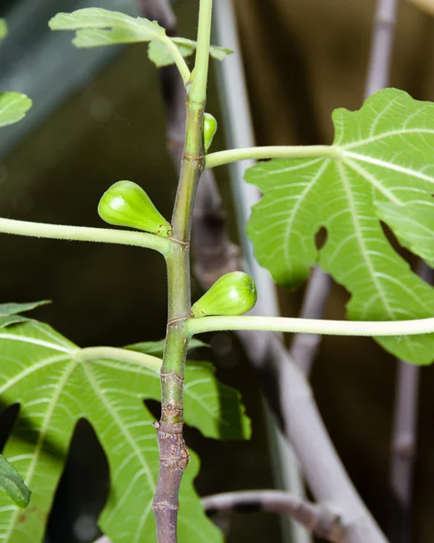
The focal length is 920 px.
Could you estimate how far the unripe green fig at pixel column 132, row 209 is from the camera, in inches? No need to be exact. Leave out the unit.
14

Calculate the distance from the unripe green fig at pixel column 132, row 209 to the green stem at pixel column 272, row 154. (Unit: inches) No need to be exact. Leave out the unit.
3

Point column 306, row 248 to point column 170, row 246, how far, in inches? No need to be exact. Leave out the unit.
6

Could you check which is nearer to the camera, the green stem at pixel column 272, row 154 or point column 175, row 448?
point column 175, row 448

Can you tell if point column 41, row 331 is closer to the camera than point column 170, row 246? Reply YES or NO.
NO

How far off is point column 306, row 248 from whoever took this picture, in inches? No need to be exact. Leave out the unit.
19

